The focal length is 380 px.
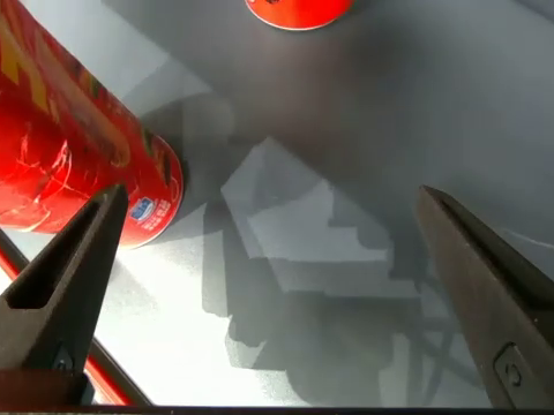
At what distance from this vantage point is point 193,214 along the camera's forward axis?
205mm

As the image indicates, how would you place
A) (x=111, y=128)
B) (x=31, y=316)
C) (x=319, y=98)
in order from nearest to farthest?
(x=31, y=316) < (x=111, y=128) < (x=319, y=98)

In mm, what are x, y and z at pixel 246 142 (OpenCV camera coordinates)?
(-18, -38, 218)

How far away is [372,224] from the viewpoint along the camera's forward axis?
205 mm

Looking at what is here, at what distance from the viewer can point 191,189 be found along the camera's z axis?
20.9cm

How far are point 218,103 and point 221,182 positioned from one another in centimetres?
5.0

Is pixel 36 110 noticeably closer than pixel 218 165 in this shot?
Yes

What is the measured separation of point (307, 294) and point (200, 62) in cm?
15.2

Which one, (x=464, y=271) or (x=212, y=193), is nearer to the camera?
(x=464, y=271)

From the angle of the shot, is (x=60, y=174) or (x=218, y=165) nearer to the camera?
(x=60, y=174)

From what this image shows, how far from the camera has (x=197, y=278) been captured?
19.6cm

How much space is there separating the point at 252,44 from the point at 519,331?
21.0 cm

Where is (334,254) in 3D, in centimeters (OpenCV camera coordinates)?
(2.9, 2.5, 20.1)

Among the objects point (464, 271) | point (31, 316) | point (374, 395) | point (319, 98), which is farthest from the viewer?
point (319, 98)

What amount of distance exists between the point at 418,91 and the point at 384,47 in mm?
35

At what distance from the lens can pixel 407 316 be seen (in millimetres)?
193

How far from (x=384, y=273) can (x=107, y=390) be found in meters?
0.150

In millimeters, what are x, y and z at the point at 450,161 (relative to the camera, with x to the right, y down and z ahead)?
(95, -25, 216)

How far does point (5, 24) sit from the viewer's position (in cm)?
7.9

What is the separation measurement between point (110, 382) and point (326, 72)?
0.684 ft

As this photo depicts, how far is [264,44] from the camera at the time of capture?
0.234 metres

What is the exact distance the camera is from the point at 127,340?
0.186 m

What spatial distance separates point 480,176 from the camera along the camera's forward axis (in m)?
0.213
